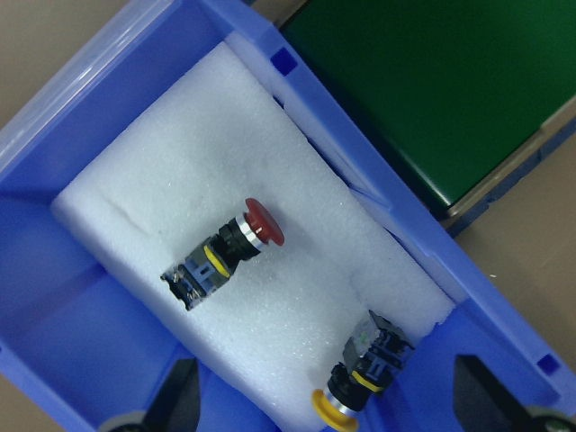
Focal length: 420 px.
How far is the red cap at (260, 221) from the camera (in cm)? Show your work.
Real size ~ 3.6 cm
Edge pixels: (245, 201), (278, 245)
Size in pixels = sqrt((278 - 245)**2 + (245 - 201)**2) = 55 px
Depth = focal length * real size / size in pixels = 420 * 3.6 / 55 = 27.5 cm
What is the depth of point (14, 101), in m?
0.30
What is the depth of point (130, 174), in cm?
28.2
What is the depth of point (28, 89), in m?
0.30
